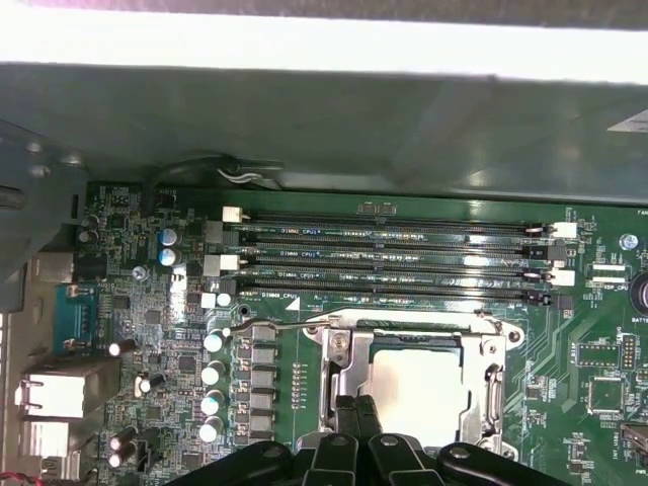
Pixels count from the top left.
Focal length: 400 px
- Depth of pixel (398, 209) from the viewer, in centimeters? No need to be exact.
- 19 centimeters from the camera.
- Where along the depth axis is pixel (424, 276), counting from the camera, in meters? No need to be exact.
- Maybe 0.18 meters.
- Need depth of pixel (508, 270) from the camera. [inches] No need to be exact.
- 7 inches.
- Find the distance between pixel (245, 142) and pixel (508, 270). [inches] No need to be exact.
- roughly 5 inches
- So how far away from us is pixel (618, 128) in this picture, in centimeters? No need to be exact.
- Maybe 9 centimeters.
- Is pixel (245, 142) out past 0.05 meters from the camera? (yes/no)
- yes
